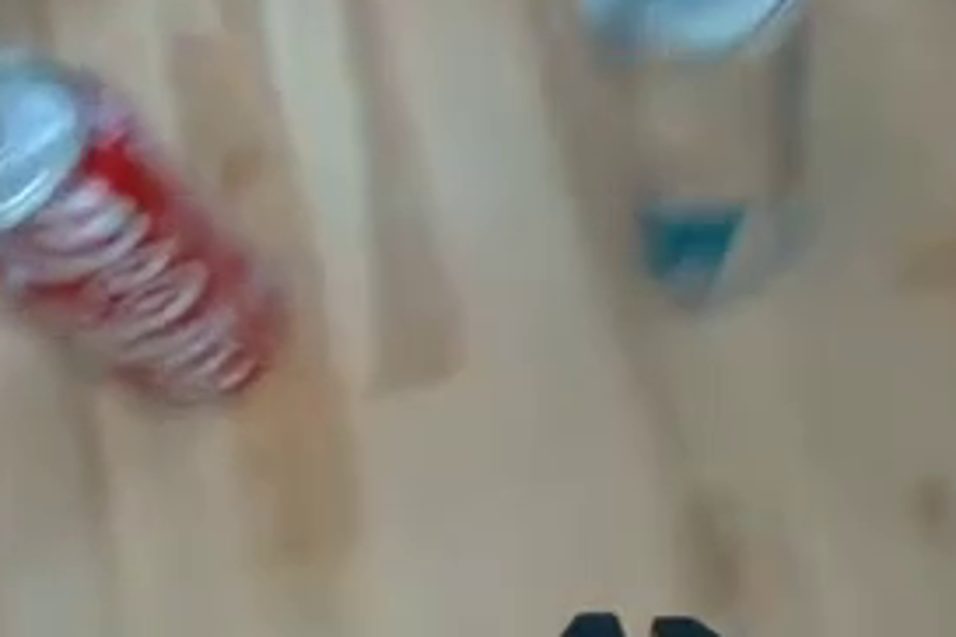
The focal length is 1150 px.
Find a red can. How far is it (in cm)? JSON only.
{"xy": [33, 187], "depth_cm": 27.6}
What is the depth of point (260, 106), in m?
0.42
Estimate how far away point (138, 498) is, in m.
0.38
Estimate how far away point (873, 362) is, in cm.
35.7
